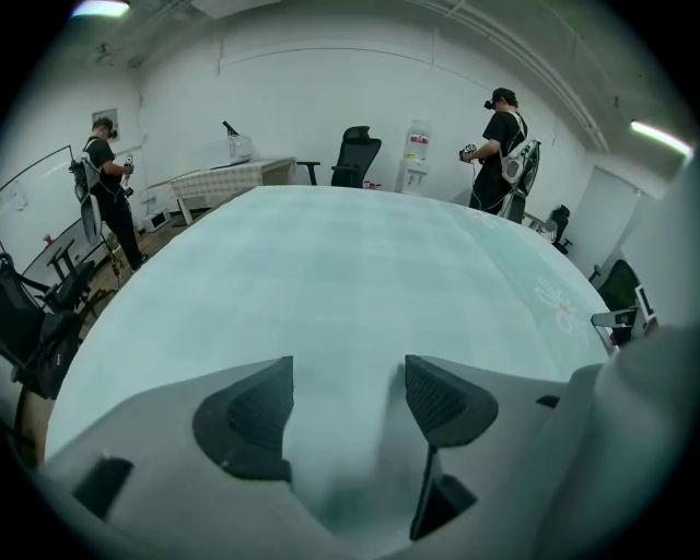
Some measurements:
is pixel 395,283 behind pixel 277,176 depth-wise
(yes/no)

no

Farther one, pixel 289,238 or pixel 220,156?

pixel 220,156

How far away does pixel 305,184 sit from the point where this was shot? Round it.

196 cm

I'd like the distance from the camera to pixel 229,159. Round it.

101 cm

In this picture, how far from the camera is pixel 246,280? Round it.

15 cm

